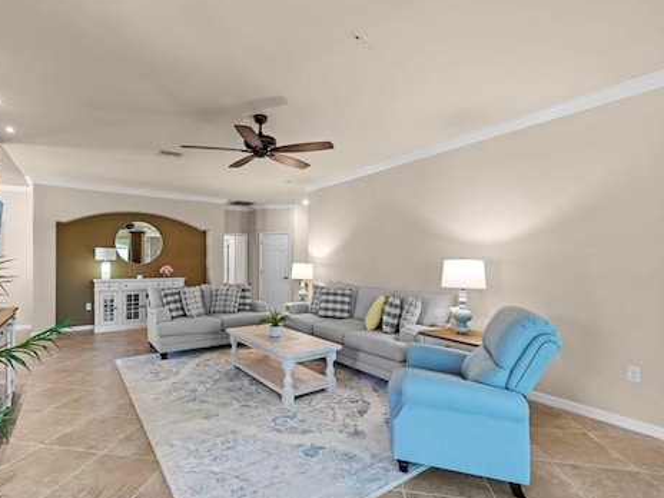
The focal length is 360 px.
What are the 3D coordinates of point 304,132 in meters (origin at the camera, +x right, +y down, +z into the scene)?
(-0.32, -1.22, 3.85)

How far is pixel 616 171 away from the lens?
3.13 metres

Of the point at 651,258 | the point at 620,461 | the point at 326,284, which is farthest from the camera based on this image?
the point at 326,284

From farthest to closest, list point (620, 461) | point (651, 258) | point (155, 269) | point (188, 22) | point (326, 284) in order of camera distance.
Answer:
point (155, 269), point (326, 284), point (651, 258), point (620, 461), point (188, 22)

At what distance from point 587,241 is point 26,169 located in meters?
6.97

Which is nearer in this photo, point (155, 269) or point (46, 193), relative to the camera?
point (46, 193)

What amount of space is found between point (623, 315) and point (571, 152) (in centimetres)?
140

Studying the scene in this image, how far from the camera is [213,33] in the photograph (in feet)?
7.10

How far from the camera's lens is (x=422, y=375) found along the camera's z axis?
2107 mm

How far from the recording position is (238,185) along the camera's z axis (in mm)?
6258

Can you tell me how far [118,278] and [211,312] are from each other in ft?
8.95

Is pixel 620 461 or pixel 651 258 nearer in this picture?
pixel 620 461

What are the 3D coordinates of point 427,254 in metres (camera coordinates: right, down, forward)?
(1.14, 0.08, 4.57)

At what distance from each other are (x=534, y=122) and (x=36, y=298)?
23.6 ft

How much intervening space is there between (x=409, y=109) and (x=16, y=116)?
3.68 meters

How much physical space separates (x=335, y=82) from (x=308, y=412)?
8.63 feet

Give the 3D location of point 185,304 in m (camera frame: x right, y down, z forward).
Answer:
(-2.01, 0.76, 4.70)

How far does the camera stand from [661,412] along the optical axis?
111 inches

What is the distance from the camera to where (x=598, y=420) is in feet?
10.1

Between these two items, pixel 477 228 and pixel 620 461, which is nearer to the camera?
pixel 620 461

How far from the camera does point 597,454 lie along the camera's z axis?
2543 mm

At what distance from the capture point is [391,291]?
453 centimetres

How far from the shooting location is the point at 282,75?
268cm
